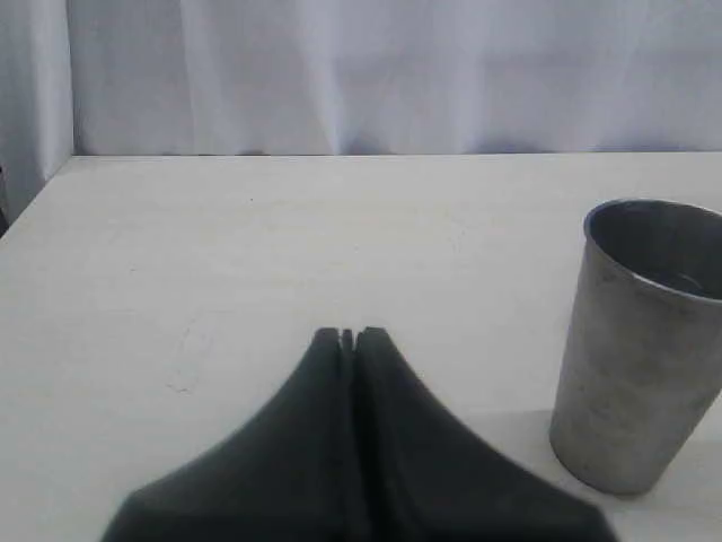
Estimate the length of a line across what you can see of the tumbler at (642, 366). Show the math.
Physical span ≈ 15.7 cm
Edges: (621, 494), (670, 202)
Span in pixels = √((670 - 621)² + (494 - 202)²) = 296 px
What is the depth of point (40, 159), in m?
0.606
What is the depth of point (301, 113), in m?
0.662
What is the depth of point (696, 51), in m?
0.661
